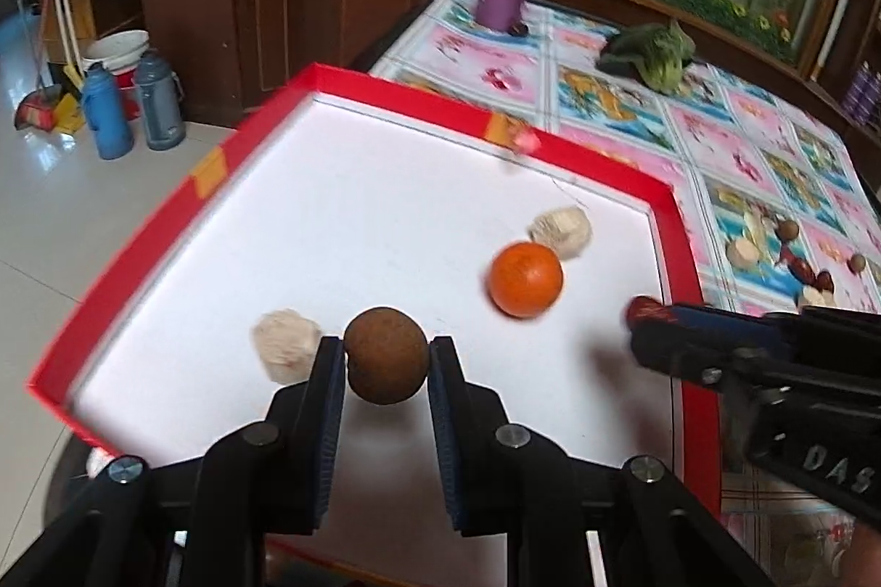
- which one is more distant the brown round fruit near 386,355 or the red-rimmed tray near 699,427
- The red-rimmed tray
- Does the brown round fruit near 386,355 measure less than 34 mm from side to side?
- Yes
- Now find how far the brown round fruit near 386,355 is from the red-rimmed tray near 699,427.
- About 0.149 m
